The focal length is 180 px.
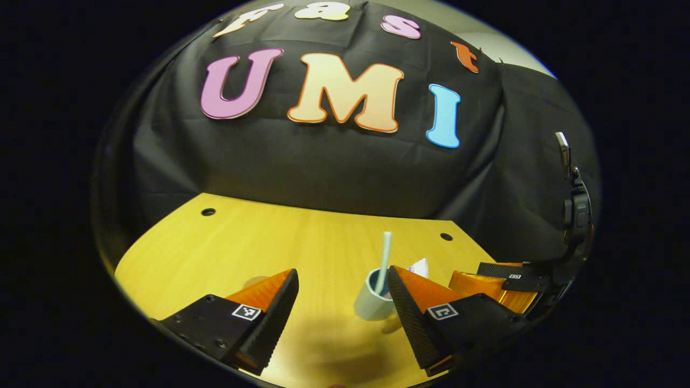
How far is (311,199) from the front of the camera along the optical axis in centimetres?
60.0

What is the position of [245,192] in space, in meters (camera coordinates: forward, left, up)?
(0.557, 0.365, 0.021)

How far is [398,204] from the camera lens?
63.9 cm

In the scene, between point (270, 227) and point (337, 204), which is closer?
point (270, 227)

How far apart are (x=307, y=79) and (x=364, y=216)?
57.4 centimetres

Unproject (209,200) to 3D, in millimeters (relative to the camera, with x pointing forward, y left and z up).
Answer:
(513, 515, -13)

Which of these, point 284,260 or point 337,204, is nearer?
point 284,260

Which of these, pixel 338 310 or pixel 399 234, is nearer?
pixel 338 310

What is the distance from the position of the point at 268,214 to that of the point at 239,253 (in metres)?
0.21

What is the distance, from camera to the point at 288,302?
0.331 ft

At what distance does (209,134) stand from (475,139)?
40.39 inches

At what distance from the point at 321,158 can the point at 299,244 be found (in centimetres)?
30.5

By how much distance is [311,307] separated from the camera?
0.24 m

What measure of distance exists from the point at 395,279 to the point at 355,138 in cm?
48.1

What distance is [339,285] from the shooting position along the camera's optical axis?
1.008 feet

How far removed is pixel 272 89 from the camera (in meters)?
0.40

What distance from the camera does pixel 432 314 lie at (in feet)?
0.20

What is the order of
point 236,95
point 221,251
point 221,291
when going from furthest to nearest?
point 236,95 → point 221,251 → point 221,291

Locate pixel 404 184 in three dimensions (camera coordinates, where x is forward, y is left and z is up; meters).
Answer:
(0.599, -0.216, 0.054)

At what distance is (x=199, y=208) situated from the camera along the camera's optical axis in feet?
1.47

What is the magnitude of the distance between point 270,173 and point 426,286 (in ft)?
1.83

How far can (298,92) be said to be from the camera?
417 millimetres

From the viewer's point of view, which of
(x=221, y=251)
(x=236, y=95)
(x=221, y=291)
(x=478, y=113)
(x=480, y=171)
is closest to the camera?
(x=221, y=291)
